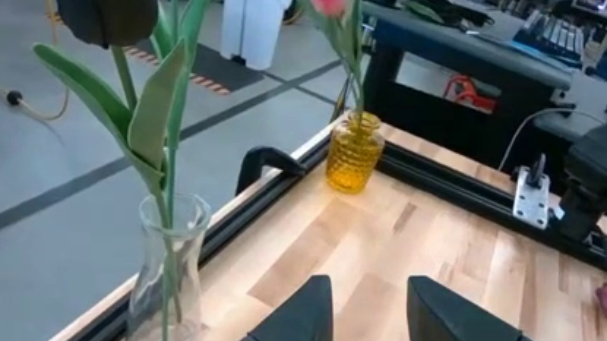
Is the breadth of the yellow vase smaller than 200 millimetres?
A: No B: Yes
B: Yes
What is the true length of the yellow vase, not its size in pixels?
A: 105 millimetres B: 385 millimetres C: 249 millimetres D: 161 millimetres
A: 105 millimetres
What distance separates the yellow vase from the camera?
A: 1064 millimetres B: 621 millimetres
B: 621 millimetres
